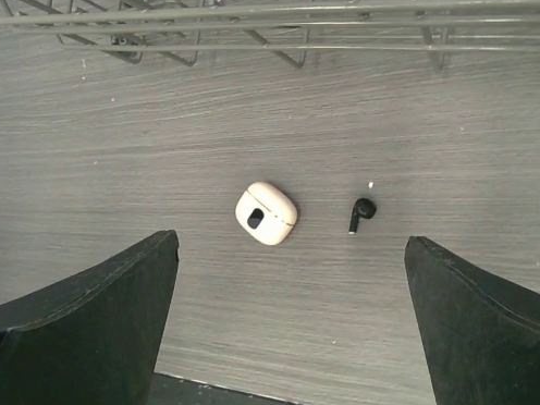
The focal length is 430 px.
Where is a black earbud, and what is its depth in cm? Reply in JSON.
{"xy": [365, 208], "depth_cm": 33.7}
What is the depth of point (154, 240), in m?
0.139
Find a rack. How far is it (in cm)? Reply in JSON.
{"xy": [505, 23], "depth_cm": 19.2}
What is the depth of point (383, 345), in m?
0.337
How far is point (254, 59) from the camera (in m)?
0.396
